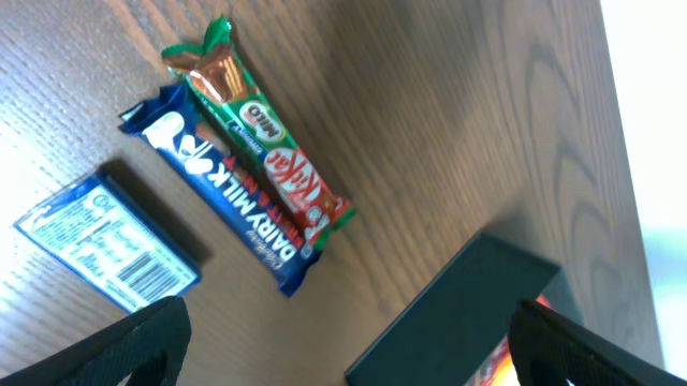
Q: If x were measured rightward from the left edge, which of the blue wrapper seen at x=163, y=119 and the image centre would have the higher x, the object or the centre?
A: the centre
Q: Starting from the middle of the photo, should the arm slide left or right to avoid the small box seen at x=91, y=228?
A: right
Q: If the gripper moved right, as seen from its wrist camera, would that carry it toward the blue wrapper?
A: no
